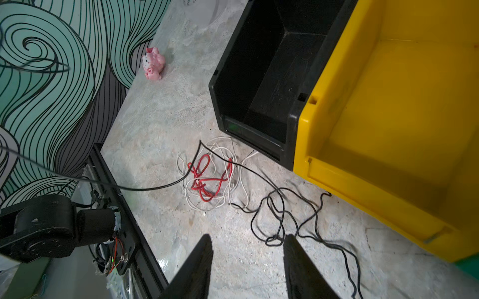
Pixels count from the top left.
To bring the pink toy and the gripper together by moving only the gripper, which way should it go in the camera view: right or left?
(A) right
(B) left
(B)
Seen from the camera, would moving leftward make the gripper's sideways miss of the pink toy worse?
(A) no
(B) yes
(A)
